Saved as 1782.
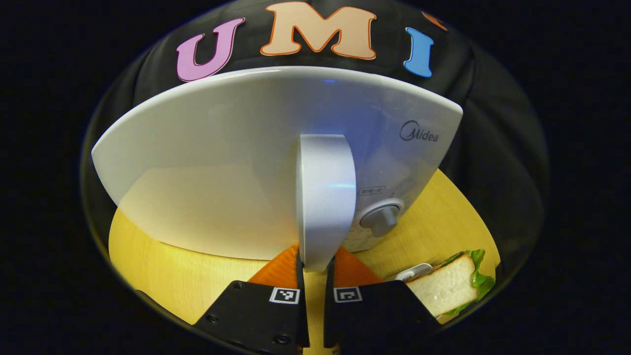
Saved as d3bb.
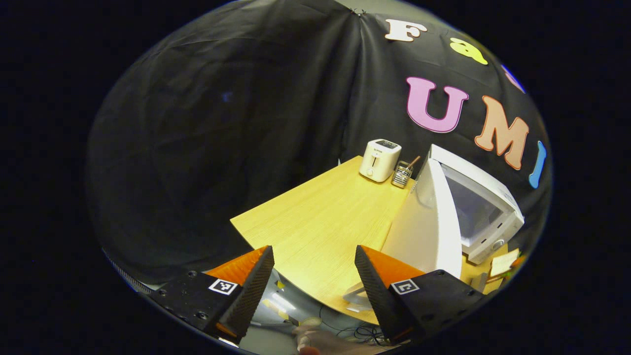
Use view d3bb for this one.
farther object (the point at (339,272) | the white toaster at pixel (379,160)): The white toaster at pixel (379,160).
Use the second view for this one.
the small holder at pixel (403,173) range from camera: 0.627 metres.
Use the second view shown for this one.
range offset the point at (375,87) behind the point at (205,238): 0.123 metres.
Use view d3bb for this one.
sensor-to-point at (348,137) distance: 0.885 metres.
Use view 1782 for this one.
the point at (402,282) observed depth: 0.064 metres.
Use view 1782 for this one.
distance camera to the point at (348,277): 0.085 metres.
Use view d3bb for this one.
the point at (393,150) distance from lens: 0.588 metres.
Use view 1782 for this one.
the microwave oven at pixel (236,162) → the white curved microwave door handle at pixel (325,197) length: 0.054 metres.
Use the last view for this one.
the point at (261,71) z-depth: 0.381 metres.
